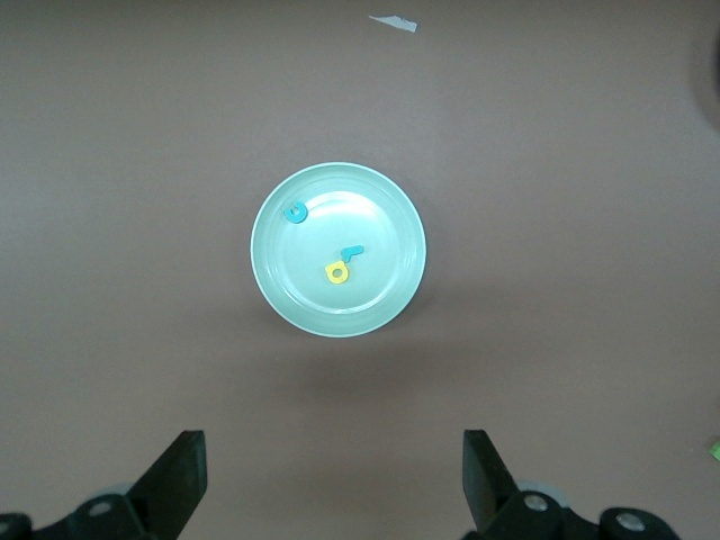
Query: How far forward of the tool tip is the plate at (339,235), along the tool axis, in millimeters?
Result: 354
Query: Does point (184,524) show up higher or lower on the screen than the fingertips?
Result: lower
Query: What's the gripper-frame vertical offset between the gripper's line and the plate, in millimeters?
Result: up: 77
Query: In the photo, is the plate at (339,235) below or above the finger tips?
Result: above
